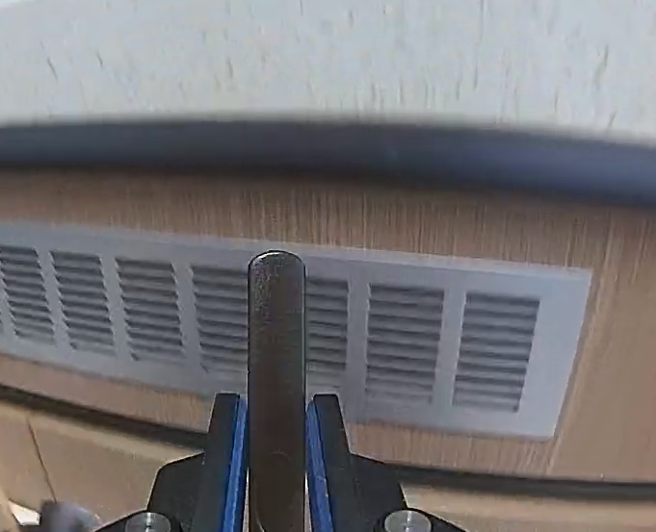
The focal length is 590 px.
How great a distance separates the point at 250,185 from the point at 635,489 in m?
0.235

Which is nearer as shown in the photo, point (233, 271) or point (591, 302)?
point (591, 302)

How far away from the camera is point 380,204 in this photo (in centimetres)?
21.8

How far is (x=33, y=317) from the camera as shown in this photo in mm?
280

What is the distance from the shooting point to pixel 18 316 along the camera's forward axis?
28.3cm

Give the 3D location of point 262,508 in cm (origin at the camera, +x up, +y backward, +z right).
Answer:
(-5.0, -11.4, -1.3)

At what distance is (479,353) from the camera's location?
0.233 meters

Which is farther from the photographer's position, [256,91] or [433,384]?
[433,384]

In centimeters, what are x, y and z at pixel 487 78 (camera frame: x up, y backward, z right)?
(5.6, -16.8, 4.9)

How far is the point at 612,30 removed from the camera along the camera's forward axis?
0.152 m

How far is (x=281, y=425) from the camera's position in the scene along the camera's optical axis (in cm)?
11.7

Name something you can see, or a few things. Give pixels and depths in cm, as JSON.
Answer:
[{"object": "kitchen counter", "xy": [328, 48], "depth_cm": 17.5}, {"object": "metal spoon", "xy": [276, 471], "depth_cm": 11.5}, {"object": "vent grille", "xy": [164, 317], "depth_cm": 26.0}]

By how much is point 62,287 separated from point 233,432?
0.196 metres

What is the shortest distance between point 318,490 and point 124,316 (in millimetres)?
197

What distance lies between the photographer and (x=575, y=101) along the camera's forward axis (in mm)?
164

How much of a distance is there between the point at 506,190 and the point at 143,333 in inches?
6.78

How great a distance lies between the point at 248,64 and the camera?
0.596ft

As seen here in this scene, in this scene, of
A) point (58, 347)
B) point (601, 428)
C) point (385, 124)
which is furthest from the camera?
point (58, 347)
